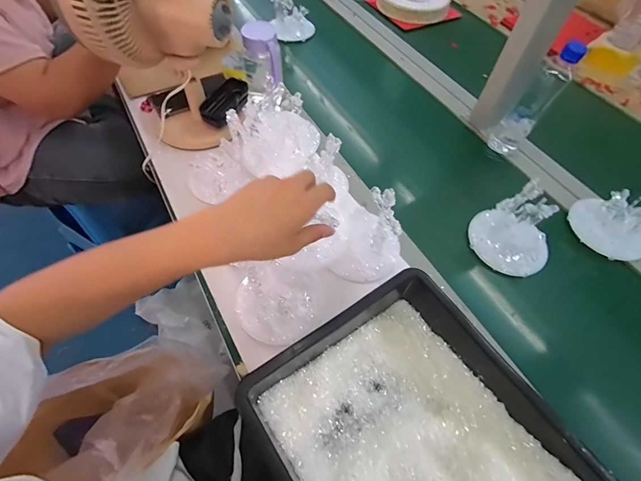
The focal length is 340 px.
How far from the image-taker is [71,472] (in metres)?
0.471

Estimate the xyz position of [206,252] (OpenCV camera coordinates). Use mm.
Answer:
(-107, 11, 315)

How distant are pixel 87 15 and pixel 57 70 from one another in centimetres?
24.5

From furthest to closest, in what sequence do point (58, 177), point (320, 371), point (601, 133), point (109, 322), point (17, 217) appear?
point (17, 217) > point (109, 322) > point (601, 133) > point (58, 177) > point (320, 371)

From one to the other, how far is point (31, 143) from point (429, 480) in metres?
0.997

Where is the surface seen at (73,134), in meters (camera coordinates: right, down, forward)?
(-0.574, -0.247, 0.780)

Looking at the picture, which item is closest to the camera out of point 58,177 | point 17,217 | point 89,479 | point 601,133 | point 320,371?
point 320,371

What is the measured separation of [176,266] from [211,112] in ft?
1.487

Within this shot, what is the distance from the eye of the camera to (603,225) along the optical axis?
568mm

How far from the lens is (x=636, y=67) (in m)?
0.863

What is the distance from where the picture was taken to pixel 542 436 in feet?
1.235

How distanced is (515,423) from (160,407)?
0.512 metres

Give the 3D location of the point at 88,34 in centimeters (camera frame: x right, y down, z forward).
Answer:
(-33.6, -29.8, 48.7)

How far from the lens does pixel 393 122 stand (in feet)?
3.705

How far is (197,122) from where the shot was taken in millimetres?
664

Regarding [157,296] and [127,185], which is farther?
[157,296]

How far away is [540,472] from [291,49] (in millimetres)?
1024

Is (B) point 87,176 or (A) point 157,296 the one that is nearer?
(B) point 87,176

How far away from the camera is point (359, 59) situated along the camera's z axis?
1.229 m

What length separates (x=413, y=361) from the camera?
449 millimetres

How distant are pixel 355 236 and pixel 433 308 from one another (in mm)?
163

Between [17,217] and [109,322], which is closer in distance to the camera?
[109,322]

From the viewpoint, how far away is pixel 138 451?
17.96 inches
